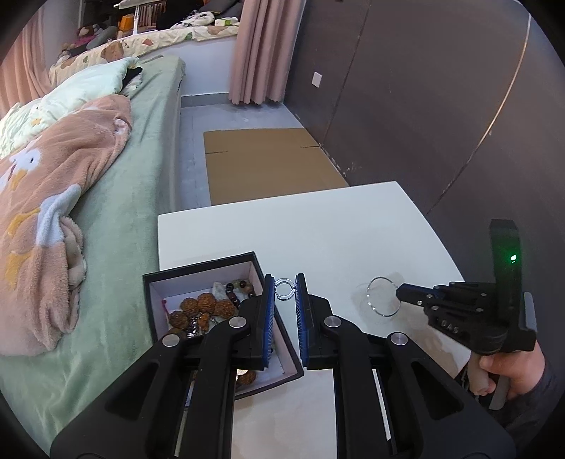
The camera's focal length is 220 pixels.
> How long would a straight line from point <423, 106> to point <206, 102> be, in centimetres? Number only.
148.9
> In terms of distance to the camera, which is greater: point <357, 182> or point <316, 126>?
point <316, 126>
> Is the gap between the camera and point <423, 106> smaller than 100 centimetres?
Yes
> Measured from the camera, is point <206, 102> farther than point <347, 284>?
Yes
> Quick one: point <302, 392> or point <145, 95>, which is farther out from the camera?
point <145, 95>
